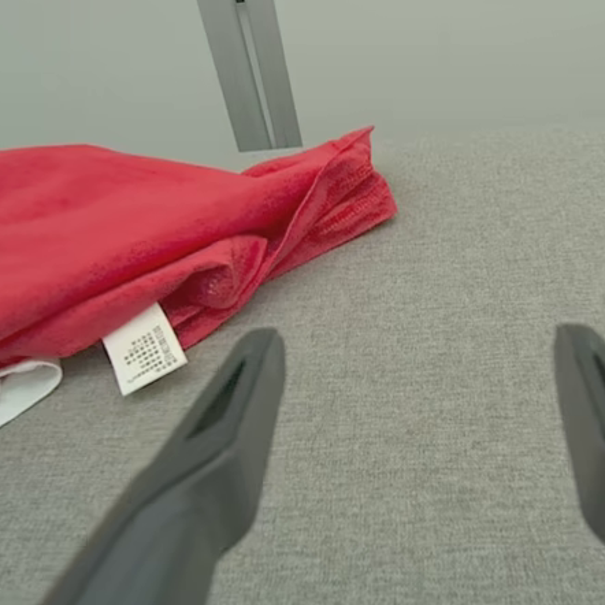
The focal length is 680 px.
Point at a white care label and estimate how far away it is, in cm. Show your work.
Position in the image: (141, 345)
Opposite edges: (113, 363), (173, 333)
Apparent size = √((173 − 113)² + (363 − 333)²) = 67 px
Real size ≈ 2.5 cm
Distance from the camera = focal length × real size / apparent size = 680 × 2.5 / 67 = 25.4 cm
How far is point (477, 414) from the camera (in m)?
0.234
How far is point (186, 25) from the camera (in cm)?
71.0
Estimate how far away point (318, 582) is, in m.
0.193
